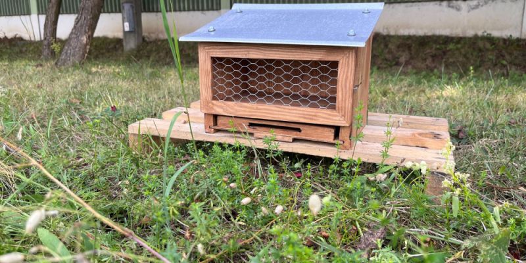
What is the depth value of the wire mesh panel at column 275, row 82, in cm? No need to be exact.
160 centimeters
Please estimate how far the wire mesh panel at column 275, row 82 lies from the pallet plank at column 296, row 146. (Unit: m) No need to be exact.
0.27 meters
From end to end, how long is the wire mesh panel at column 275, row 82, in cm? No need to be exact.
33 centimeters
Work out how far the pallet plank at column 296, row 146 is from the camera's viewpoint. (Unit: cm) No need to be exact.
140 centimeters
